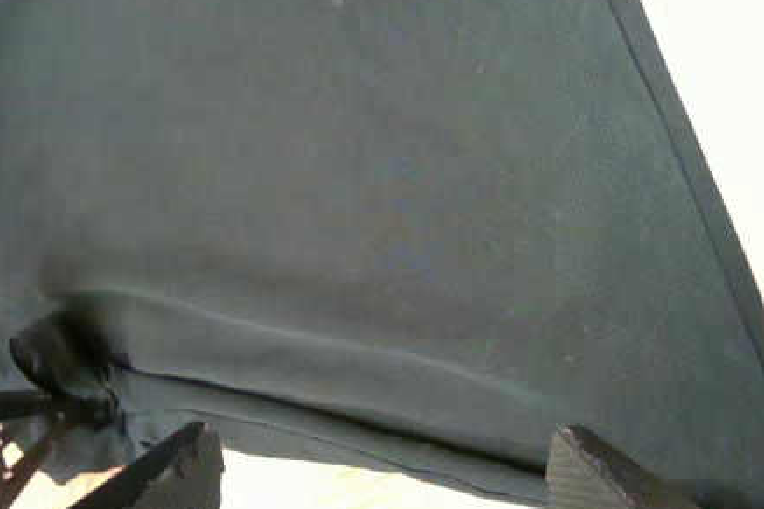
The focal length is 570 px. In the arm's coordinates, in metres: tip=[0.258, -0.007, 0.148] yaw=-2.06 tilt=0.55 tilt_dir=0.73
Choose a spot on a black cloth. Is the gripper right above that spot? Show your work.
Black cloth: pixel (312, 153)
Spot straight below the gripper: (580, 251)
Error right in the image ≈ -0.135 m
Error up in the image ≈ 0.032 m
Image right, in the arm's axes = (cos(yaw), sin(yaw)) = (cos(-2.06), sin(-2.06)) = (-0.470, -0.883)
Image up, in the arm's axes = (-sin(yaw), cos(yaw)) = (0.883, -0.470)
Move = error right × image right + error up × image up = -0.135 × (-0.470, -0.883) + 0.032 × (0.883, -0.470) = (0.092, 0.104) m
Goal = tip + move = (0.258, -0.007) + (0.092, 0.104) = (0.350, 0.097) m
Distance to move = √(0.092² + 0.104²) = 0.139 m
Lined up (within 0.02 m)? 0.139 ≥ 0.02, so no
